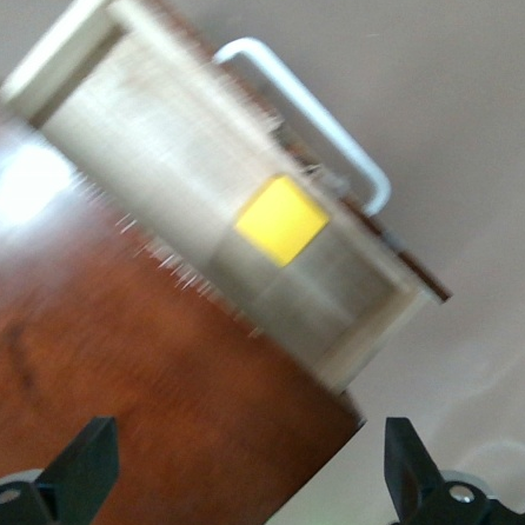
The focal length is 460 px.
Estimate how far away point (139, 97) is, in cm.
33.8
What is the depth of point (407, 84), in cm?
49.3
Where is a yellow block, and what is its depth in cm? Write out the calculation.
Position in the image: (281, 217)
Edges: (256, 246), (304, 193)
Size in pixels = sqrt((304 - 256)^2 + (246 - 193)^2) = 72 px
Physical size ≈ 5.2 cm
Depth = focal length * physical size / size in pixels = 460 * 5.2 / 72 = 33.2 cm
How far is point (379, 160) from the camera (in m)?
0.51
